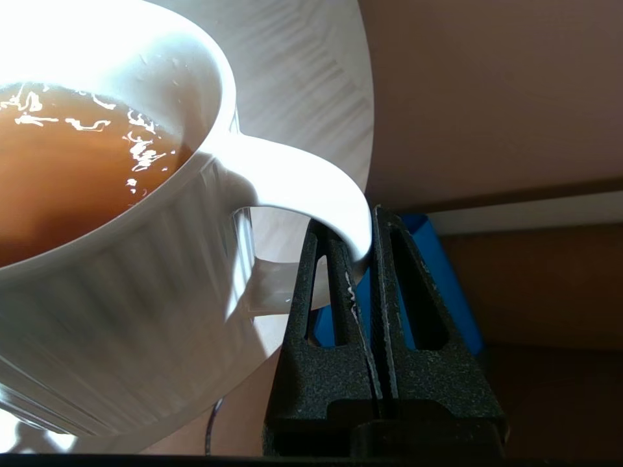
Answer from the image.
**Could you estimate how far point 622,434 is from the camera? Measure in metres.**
About 0.575 m.

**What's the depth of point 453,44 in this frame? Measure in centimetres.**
About 48.3 cm.

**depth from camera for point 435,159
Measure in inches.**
About 25.1 in.

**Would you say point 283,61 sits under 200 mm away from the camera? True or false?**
False.

